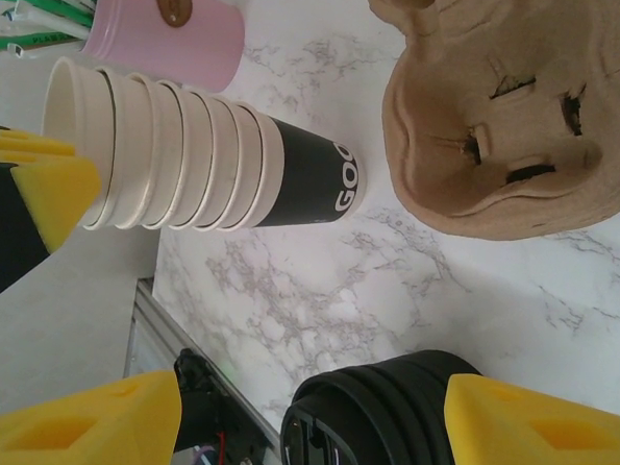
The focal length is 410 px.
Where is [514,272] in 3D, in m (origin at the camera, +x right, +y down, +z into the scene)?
(0.120, 0.024, 0.241)

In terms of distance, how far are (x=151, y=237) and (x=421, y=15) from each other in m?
0.609

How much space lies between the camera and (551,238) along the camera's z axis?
8.88 inches

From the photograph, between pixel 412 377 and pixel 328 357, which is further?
pixel 328 357

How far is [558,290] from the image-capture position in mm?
223

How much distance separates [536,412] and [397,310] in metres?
0.235

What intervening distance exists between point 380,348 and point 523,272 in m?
0.123

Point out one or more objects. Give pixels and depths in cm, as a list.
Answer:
- pink cup [170, 38]: 43.0 cm

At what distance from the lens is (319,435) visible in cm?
20.0

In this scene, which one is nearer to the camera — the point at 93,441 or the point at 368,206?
the point at 93,441

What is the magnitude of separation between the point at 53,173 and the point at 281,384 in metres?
0.311

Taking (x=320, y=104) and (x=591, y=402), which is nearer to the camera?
(x=591, y=402)

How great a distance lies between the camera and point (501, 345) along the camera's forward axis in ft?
0.801

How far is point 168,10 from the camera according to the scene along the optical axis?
420mm

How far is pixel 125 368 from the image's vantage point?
2.453ft

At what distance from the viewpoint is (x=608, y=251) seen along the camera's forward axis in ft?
0.676

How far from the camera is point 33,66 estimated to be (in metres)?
0.536

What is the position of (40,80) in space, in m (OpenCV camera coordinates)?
(-0.361, -0.203, 0.544)
